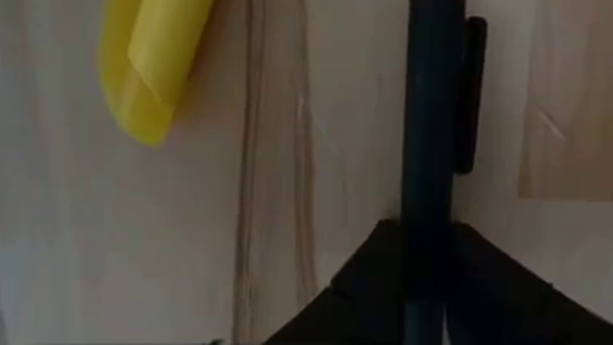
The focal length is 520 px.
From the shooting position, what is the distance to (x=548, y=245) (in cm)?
10.1

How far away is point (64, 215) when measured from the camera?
114 mm

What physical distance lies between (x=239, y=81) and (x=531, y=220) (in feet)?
0.210

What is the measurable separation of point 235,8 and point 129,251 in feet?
0.182

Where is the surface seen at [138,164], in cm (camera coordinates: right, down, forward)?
(-3.3, -0.2, 10.8)

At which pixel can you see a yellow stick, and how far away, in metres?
(177, 0), 0.089 metres

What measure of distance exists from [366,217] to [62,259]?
2.56 inches

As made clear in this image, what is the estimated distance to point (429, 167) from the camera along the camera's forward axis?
3.66 inches

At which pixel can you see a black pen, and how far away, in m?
[434,110], 0.090 m

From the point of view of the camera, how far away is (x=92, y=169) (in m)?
0.110

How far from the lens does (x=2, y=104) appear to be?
109 mm

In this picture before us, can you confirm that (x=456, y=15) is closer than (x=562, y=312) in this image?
No

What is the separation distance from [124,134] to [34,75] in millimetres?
20

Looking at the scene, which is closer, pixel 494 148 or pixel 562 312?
pixel 562 312

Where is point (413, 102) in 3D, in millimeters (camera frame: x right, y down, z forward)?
(20, -13, 91)

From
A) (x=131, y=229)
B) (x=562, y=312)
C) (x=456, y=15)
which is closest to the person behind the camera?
(x=562, y=312)

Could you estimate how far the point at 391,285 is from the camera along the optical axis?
0.247ft

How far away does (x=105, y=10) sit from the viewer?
100 mm

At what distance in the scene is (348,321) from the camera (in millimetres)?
65
